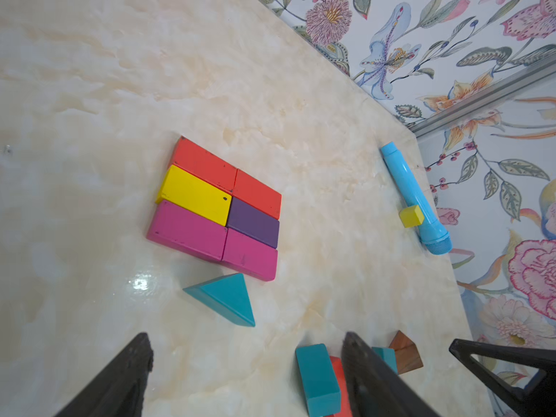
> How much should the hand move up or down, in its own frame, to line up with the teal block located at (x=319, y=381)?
13.3 centimetres down
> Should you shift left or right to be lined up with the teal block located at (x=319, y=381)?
right
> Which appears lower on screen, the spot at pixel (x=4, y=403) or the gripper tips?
the spot at pixel (x=4, y=403)
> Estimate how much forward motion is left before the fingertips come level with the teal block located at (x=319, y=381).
6.3 centimetres
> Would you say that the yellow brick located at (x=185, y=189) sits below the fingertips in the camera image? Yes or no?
no
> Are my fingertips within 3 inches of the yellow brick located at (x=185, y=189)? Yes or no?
no
